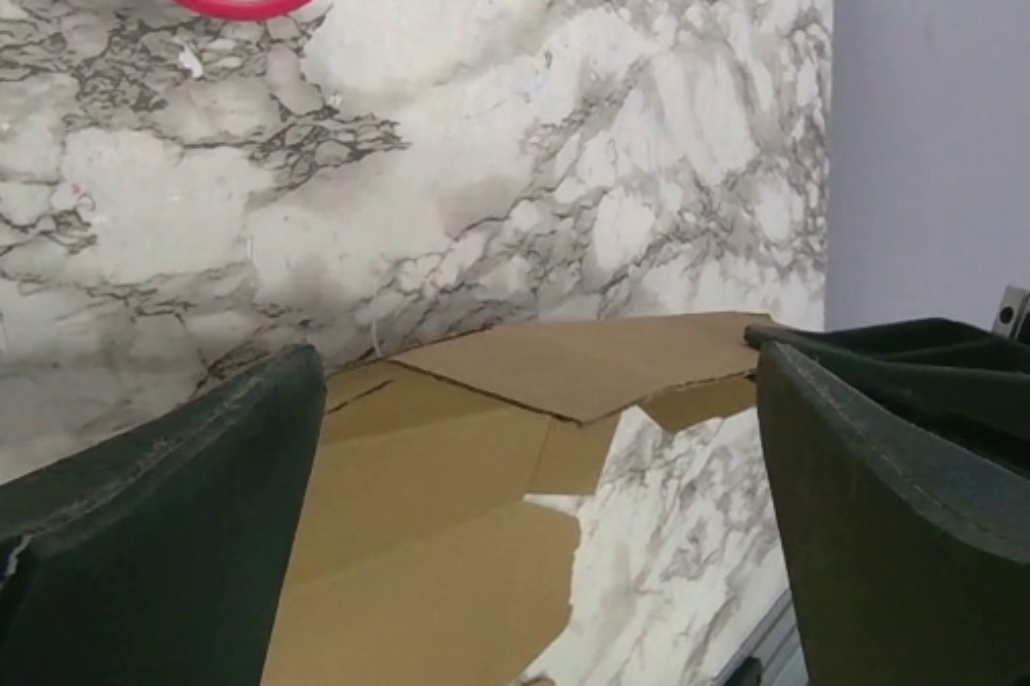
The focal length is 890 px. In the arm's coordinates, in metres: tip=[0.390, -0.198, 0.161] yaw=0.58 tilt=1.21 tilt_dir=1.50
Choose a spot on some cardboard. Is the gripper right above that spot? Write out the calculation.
Cardboard: pixel (410, 666)
Going straight down, the gripper lands at: (64, 314)
Error right in the image ≈ 0.130 m
Error up in the image ≈ -0.150 m
Image right, in the arm's axes = (cos(yaw), sin(yaw)) = (cos(0.58), sin(0.58)) = (0.836, 0.548)
Image up, in the arm's axes = (-sin(yaw), cos(yaw)) = (-0.548, 0.836)
Move = error right * image right + error up * image up = 0.130 * (0.836, 0.548) + (-0.150) * (-0.548, 0.836) = (0.191, -0.054) m
Goal = tip + move = (0.390, -0.198) + (0.191, -0.054) = (0.581, -0.252) m
Distance to move = sqrt(0.191^2 + (-0.054)^2) = 0.198 m
Lined up (within 0.02 m)? 0.198 >= 0.02, so no
